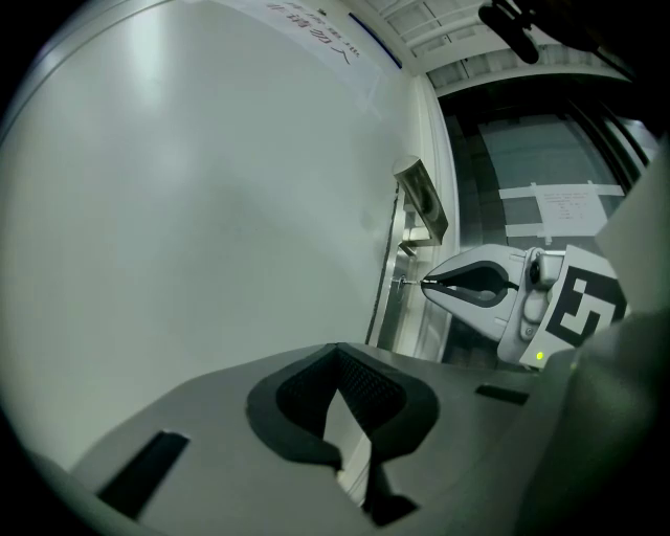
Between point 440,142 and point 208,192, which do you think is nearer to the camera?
point 208,192

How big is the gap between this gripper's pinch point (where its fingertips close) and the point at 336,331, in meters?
0.04

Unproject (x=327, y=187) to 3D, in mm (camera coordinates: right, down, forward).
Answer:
(-8, -72, 135)

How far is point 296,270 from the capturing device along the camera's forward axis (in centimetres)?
11.9

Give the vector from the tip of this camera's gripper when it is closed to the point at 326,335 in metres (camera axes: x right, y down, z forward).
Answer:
(-0.017, 0.011, 0.029)

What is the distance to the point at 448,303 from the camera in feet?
0.47

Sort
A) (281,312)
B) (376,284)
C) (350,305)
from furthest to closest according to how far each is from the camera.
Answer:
1. (376,284)
2. (350,305)
3. (281,312)

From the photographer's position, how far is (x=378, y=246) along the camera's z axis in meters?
0.19

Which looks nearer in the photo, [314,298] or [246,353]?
[246,353]

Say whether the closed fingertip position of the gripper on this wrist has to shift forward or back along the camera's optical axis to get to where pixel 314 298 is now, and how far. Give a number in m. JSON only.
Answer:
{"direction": "forward", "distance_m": 0.021}

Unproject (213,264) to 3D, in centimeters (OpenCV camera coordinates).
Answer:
(-7.4, -0.1, 8.1)

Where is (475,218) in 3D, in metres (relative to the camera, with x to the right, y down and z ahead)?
(0.476, -0.165, 0.423)

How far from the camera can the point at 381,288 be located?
18.9cm

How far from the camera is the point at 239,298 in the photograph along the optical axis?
0.09 m

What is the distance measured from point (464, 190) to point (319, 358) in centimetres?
71.2

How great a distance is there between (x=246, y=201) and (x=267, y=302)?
0.07 m

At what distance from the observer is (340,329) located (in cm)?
15.1

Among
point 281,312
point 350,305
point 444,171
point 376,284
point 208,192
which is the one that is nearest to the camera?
point 208,192

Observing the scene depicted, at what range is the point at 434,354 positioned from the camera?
23.4cm

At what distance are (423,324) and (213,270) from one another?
0.866 feet

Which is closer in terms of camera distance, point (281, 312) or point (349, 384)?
point (349, 384)

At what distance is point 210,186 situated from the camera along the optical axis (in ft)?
0.25

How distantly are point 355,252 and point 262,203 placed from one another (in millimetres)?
99

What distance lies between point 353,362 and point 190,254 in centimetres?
11.5

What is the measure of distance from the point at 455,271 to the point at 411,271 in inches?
3.03

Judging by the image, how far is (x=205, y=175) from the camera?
73 millimetres

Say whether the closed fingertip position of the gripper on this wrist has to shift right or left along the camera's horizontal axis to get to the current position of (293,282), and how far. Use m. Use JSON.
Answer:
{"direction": "left", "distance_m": 0.040}
